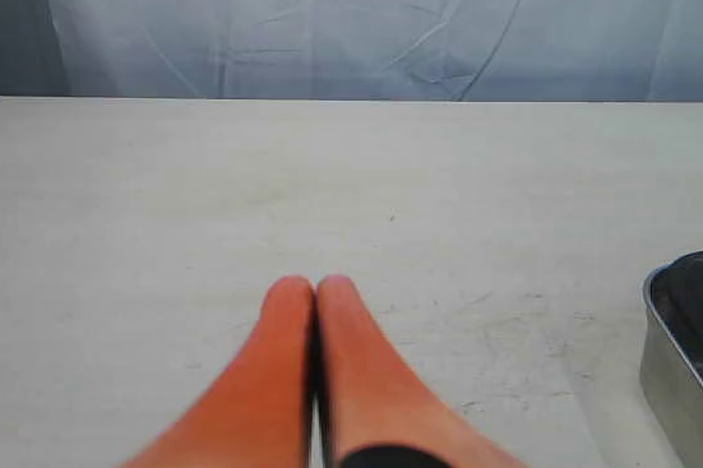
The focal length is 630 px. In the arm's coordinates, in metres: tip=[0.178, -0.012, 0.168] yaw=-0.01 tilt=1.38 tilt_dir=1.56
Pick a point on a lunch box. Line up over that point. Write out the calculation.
Lunch box: at (681, 371)
Spot straight below the gripper: below the picture
Error right in the picture ≈ 0.179 m
Error up in the picture ≈ 0.116 m
Picture right, in the arm's axes = (cos(yaw), sin(yaw)) = (cos(-0.01), sin(-0.01)) = (1.000, -0.010)
Picture up, in the arm's axes = (-sin(yaw), cos(yaw)) = (0.010, 1.000)
Move = error right × picture right + error up × picture up = 0.179 × (1.000, -0.010) + 0.116 × (0.010, 1.000) = (0.180, 0.114) m
Goal = tip + move = (0.178, -0.012) + (0.180, 0.114) = (0.358, 0.102) m
Length of the move = √(0.180² + 0.114²) = 0.213 m
Lined up already (within 0.02 m)? 0.213 ≥ 0.02, so no
